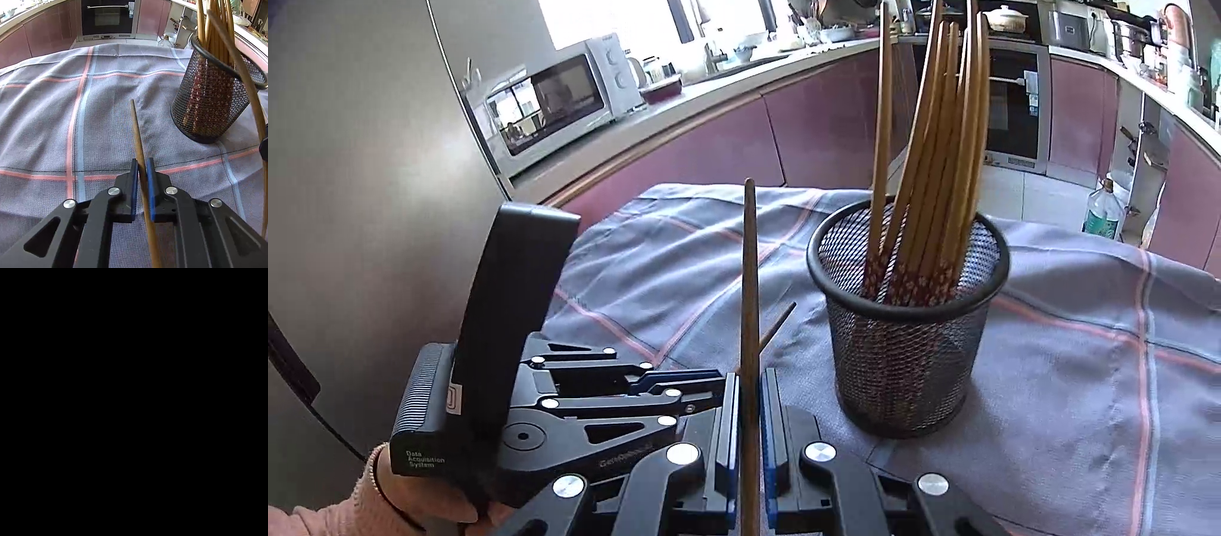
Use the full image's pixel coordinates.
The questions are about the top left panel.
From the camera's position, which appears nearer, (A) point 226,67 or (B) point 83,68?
(A) point 226,67

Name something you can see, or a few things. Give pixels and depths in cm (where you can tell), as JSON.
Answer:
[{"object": "oven", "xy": [108, 15], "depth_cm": 152.2}, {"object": "black mesh cup", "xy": [211, 96]}]

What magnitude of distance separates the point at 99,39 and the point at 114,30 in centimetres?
26.7

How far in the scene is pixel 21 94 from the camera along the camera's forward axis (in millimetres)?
167

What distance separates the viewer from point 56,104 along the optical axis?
16.6cm

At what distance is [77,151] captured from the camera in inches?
5.41

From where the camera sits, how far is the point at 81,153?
0.448 feet

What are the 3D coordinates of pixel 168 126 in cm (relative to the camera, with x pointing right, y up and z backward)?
(4.0, 0.9, -16.7)

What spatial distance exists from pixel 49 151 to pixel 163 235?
138 mm

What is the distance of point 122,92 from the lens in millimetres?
187

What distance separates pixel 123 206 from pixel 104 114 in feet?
0.38

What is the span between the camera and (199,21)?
10.1 centimetres

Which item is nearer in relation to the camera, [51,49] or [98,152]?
[98,152]

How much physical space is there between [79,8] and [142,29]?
998mm

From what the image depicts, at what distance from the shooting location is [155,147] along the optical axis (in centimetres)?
15.0

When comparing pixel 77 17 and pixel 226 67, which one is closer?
pixel 226 67

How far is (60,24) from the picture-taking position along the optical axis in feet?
3.42

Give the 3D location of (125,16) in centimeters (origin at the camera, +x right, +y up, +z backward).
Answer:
(-15.5, 164.8, -155.6)
